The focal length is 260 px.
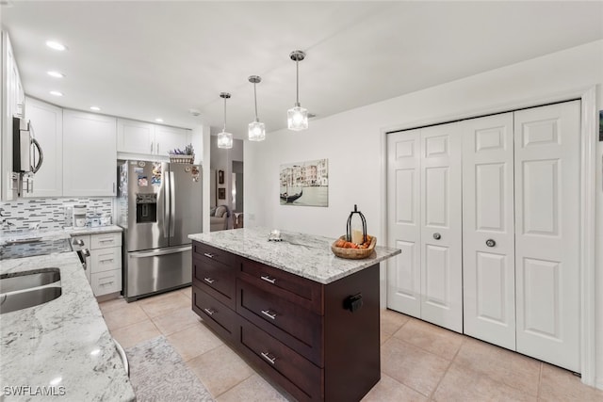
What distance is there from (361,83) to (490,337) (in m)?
2.61

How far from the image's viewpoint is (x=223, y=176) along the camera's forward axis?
550 centimetres

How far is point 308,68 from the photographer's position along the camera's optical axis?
221 cm

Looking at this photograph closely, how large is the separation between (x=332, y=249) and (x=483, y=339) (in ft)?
6.01

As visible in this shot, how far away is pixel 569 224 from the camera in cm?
199

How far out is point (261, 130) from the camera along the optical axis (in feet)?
7.43

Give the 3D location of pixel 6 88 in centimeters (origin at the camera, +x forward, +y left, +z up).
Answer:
(158, 176, 67)

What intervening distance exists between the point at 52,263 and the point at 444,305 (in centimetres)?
323

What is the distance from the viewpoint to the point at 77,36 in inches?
69.4

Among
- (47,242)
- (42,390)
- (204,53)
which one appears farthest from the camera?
(47,242)

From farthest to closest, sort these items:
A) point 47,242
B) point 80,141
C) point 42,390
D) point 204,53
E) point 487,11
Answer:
point 80,141 → point 47,242 → point 204,53 → point 487,11 → point 42,390

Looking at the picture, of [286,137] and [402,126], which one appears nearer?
[402,126]

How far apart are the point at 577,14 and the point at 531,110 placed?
71 centimetres

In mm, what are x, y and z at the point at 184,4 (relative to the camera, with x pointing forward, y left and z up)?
(1474, 654, 1099)

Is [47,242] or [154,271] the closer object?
[47,242]

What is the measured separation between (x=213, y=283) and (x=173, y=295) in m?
1.54

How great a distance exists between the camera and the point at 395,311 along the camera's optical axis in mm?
3039

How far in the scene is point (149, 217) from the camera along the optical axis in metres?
3.43

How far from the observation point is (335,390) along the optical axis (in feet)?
5.05

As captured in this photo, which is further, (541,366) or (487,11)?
(541,366)

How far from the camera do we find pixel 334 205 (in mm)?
3486

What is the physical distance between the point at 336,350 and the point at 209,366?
118 centimetres

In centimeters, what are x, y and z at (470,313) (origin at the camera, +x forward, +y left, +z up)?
(247, -158, -105)
